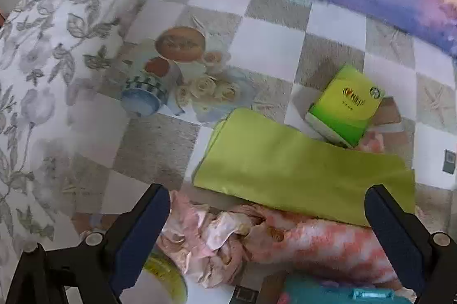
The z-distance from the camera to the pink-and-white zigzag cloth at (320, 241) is 5.6 in.
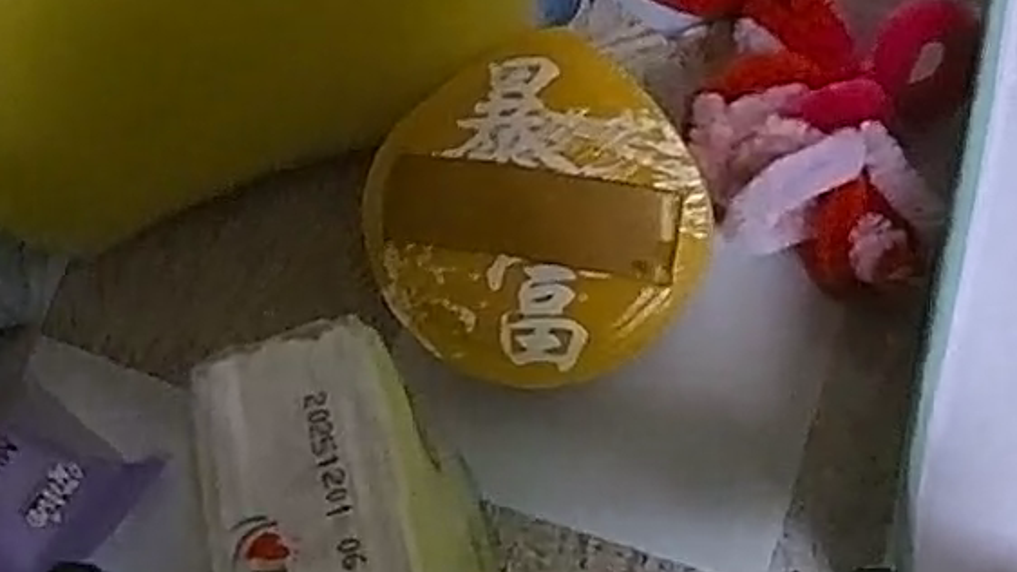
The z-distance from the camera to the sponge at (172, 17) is 5.5 in.
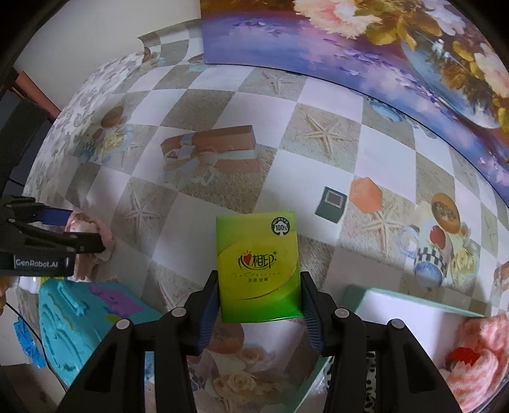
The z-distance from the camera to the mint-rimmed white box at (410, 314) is 4.5 in.
